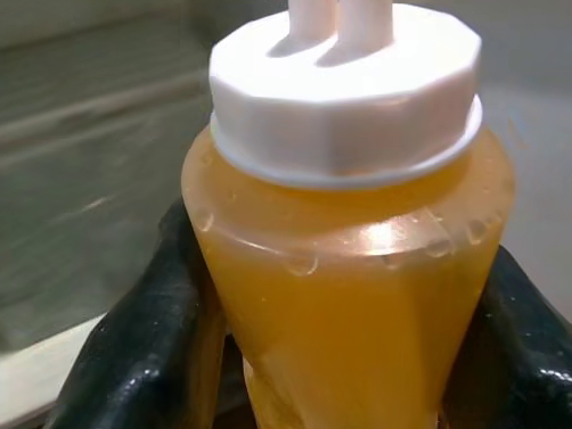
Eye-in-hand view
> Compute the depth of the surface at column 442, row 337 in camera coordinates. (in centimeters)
Roughly 6.3 centimeters from the viewpoint.
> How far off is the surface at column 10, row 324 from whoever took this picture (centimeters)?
49.7 centimeters or so.
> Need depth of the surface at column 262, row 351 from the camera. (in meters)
I'd estimate 0.069 meters.
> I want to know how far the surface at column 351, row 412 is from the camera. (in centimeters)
It's 7.1 centimeters away.
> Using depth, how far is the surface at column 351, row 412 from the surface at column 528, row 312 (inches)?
Roughly 1.2 inches in a straight line.
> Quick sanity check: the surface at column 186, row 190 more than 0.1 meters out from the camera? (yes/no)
No
